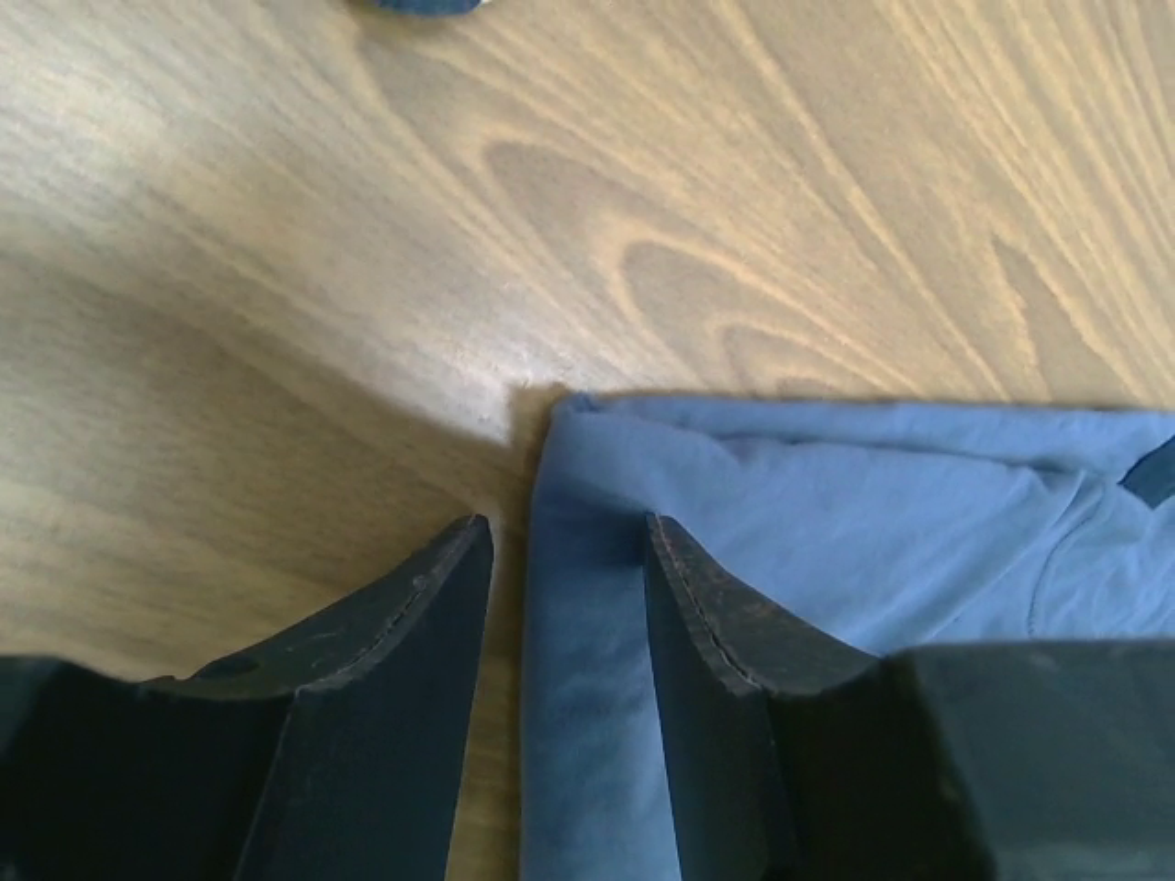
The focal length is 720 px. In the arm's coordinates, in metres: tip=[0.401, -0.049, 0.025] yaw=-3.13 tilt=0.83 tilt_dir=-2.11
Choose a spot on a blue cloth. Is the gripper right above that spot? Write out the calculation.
Blue cloth: at (904, 524)
Where the gripper would land: (552, 522)
Gap right in the picture ≈ 0.113 m
Gap up in the picture ≈ -0.018 m
Picture right, in the arm's axes = (cos(yaw), sin(yaw)) = (cos(-3.13), sin(-3.13)) = (-1.000, -0.012)
Picture up, in the arm's axes = (-sin(yaw), cos(yaw)) = (0.012, -1.000)
Move = gap right × picture right + gap up × picture up = 0.113 × (-1.000, -0.012) + (-0.018) × (0.012, -1.000) = (-0.113, 0.017) m
Target = tip + move = (0.401, -0.049) + (-0.113, 0.017) = (0.288, -0.032) m
Length of the move = √((-0.113)² + 0.017²) = 0.114 m
Lined up (within 0.02 m)? 0.114 ≥ 0.02, so no
